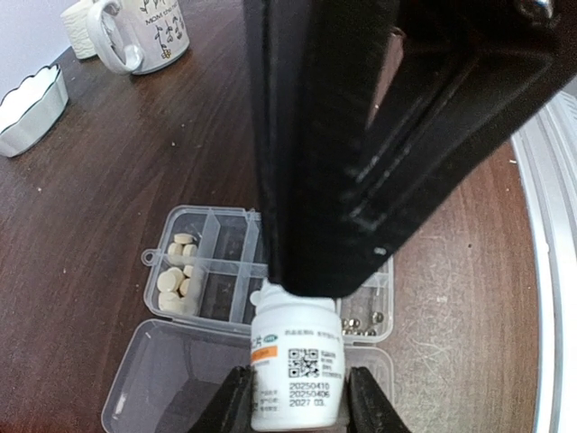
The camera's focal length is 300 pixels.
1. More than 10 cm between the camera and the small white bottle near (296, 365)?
no
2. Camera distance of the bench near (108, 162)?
approximately 22 cm
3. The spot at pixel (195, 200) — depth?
approximately 20 cm
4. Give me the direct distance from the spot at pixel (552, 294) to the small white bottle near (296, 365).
approximately 17 cm
